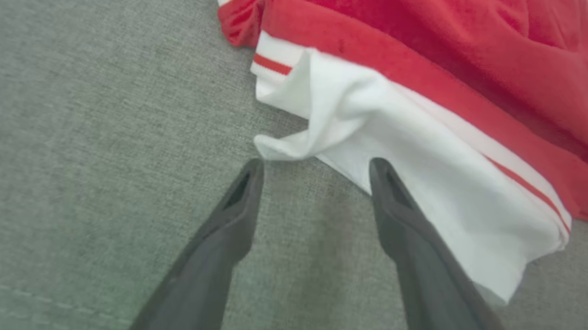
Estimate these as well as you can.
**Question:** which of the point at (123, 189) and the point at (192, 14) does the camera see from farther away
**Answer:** The point at (192, 14).

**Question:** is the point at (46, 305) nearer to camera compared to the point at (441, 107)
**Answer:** yes

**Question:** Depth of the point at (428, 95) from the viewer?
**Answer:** Roughly 13.2 cm from the viewpoint.

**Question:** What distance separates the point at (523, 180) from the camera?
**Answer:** Roughly 12.4 cm.

